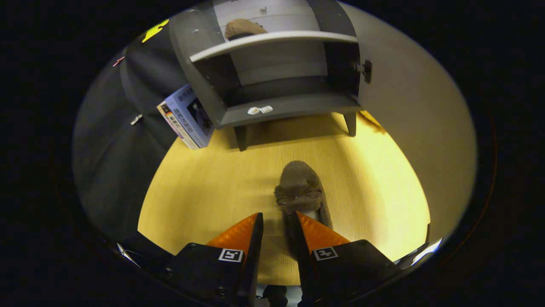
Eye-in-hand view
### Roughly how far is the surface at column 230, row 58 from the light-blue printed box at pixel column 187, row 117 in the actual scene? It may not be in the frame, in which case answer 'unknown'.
approximately 29.3 cm

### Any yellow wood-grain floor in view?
yes

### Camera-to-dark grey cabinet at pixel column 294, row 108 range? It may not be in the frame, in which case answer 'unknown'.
approximately 28.8 cm

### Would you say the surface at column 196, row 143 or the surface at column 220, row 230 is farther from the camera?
the surface at column 196, row 143

